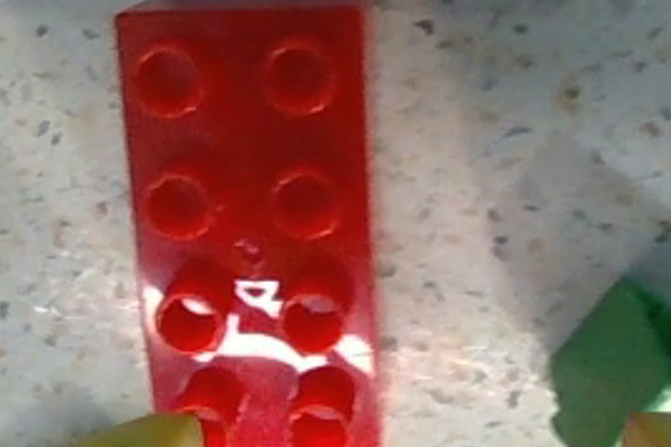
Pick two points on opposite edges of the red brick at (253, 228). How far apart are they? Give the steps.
True size ≈ 3.1 cm
Opposite edges: (135, 233), (373, 223)
Apparent size = √((373 − 135)² + (233 − 223)²) = 238 px
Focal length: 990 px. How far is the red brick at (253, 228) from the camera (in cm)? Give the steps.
Distance from the camera = focal length × true size / apparent size = 990 × 3.1 / 238 = 12.9 cm
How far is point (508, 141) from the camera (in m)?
0.144
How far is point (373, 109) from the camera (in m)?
0.143
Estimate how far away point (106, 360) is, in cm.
15.4
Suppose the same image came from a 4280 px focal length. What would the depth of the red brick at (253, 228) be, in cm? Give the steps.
Distance from the camera = focal length × true size / apparent size = 4280 × 3.1 / 238 = 55.7 cm
